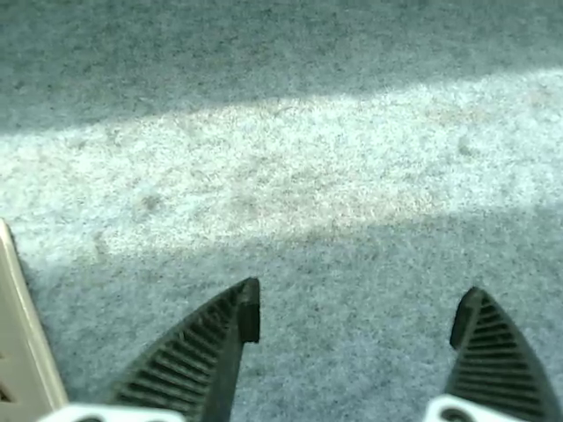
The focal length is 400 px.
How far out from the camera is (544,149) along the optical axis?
0.209 metres

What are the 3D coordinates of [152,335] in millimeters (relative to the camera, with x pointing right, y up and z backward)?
(-55, -50, -159)

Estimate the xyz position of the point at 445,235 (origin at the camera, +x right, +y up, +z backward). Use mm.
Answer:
(71, -11, -183)

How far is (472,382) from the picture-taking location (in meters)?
0.085

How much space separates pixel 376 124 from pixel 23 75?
197 mm

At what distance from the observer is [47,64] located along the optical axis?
22.4 centimetres

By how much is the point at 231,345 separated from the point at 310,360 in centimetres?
6.4

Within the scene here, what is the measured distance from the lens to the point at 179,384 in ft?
0.274

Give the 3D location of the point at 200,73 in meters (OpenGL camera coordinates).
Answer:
(-0.052, 0.077, -0.224)

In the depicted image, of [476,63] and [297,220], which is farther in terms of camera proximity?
[476,63]

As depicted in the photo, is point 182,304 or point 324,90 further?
point 324,90

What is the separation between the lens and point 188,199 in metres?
0.186

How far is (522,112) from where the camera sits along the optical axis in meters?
0.221

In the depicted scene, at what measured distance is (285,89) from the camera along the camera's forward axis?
0.724 feet

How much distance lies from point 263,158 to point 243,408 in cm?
11.1

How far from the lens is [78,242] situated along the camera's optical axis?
17.5 cm

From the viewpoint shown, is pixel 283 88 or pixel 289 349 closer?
pixel 289 349

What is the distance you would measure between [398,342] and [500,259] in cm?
6.2

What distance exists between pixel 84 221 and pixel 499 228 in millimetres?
190

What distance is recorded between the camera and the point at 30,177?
0.190 meters

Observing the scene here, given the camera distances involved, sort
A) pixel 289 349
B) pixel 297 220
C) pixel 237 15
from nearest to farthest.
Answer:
pixel 289 349 < pixel 297 220 < pixel 237 15

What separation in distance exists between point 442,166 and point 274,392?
133mm

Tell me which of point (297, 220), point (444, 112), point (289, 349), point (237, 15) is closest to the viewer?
point (289, 349)
